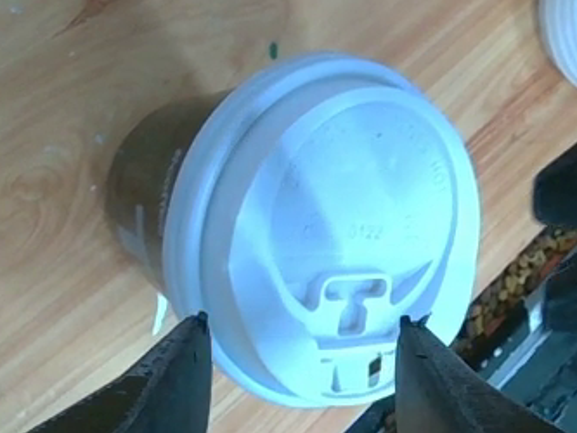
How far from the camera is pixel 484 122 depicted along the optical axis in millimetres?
340

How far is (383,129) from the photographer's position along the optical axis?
0.179 metres

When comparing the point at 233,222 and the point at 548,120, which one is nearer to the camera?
the point at 233,222

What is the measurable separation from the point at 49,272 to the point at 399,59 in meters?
0.162

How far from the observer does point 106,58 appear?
246mm

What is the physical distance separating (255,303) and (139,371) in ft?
0.184

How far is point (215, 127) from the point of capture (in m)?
0.164

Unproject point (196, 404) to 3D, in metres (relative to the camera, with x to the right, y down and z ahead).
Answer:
(-0.015, 0.031, 0.123)

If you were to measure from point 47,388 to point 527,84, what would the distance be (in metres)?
0.249

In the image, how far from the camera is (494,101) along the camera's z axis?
1.122 ft

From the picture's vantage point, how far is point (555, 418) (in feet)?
1.309

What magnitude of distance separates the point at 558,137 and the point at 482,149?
0.053 metres

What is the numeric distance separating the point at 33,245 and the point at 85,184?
2.6 cm

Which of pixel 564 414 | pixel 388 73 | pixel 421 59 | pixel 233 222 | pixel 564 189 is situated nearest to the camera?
pixel 564 189

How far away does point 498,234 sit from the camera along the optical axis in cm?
35.6

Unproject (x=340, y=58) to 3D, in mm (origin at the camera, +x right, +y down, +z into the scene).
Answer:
(13, -38, 181)

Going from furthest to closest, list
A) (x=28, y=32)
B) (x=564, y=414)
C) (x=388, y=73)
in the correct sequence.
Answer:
(x=564, y=414)
(x=28, y=32)
(x=388, y=73)

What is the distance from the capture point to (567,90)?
36.8 cm

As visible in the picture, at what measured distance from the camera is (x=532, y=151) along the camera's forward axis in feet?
1.183

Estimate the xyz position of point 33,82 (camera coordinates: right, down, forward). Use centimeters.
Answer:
(-7.9, -4.1, 23.5)

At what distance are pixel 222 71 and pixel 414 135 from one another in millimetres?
105

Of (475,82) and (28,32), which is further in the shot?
(475,82)

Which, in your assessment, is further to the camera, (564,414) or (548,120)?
(564,414)
